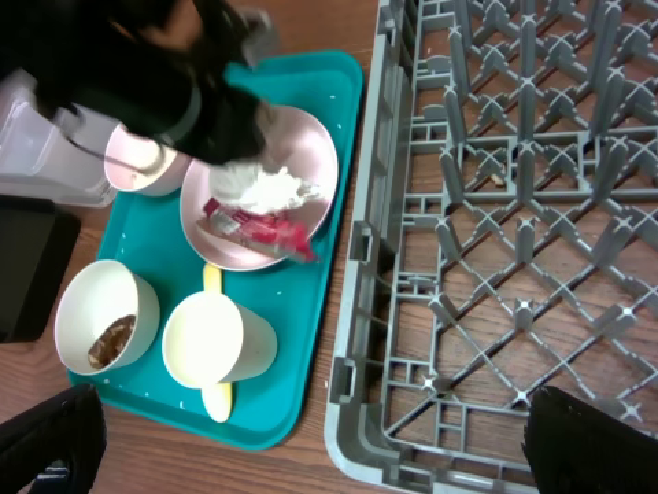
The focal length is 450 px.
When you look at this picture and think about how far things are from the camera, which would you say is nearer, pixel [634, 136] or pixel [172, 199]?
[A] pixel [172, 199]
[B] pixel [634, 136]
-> [B] pixel [634, 136]
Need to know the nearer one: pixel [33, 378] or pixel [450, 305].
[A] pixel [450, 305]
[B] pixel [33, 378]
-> [A] pixel [450, 305]
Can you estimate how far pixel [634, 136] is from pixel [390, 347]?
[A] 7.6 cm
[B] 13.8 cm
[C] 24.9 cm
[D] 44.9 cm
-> [C] 24.9 cm
